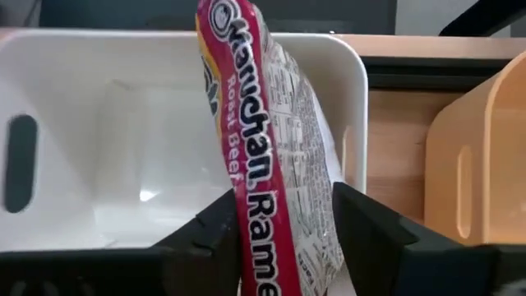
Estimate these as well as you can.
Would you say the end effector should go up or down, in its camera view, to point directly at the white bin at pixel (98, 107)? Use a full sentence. From the wrist cam's viewpoint, getting the tool on the white bin at pixel (98, 107) means going up.
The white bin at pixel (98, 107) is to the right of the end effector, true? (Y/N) N
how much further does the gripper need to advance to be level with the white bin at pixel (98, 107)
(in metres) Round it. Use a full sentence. Depth-wise, along the approach, the white bin at pixel (98, 107) lies in front of the fingers by 0.10 m.
